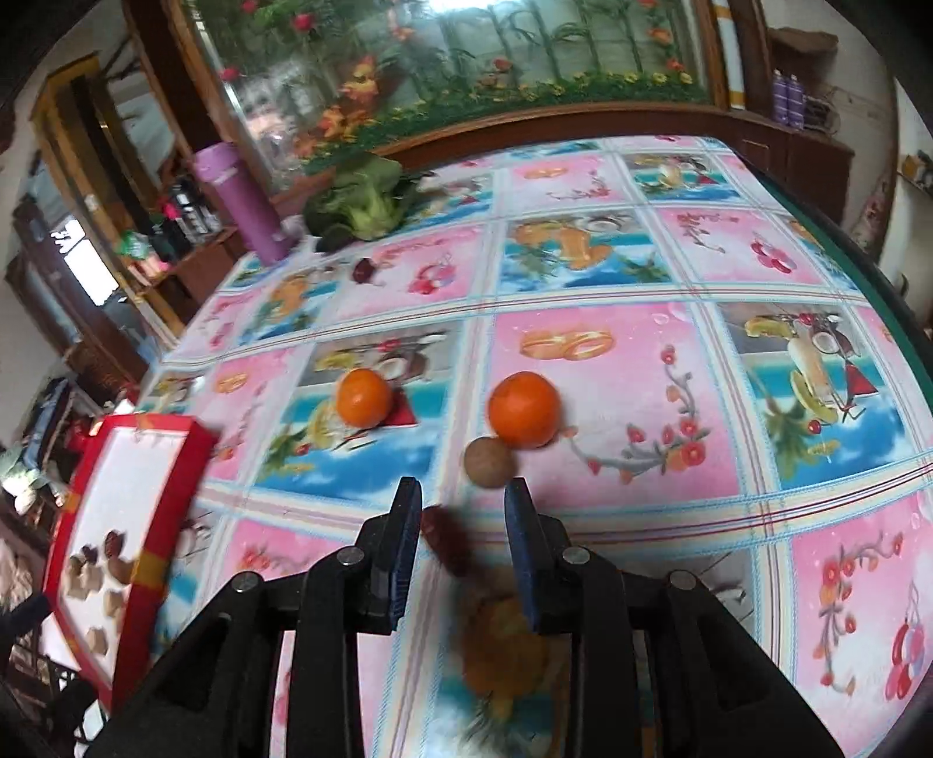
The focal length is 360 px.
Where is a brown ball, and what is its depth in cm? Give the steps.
Position in the image: (490, 467)
Endpoints: (471, 480), (506, 445)
Size in the image = √((506 - 471)² + (480 - 445)²) = 49 px
Real size ≈ 2.1 cm
Depth = focal length · real size / size in the image = 360 · 2.1 / 49 = 15.4 cm
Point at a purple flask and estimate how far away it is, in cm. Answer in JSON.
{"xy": [218, 164], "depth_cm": 33.3}
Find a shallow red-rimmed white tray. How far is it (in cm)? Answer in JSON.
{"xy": [163, 459], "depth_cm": 23.9}
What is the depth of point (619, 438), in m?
0.151
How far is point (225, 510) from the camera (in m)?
0.190
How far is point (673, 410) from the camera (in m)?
0.150
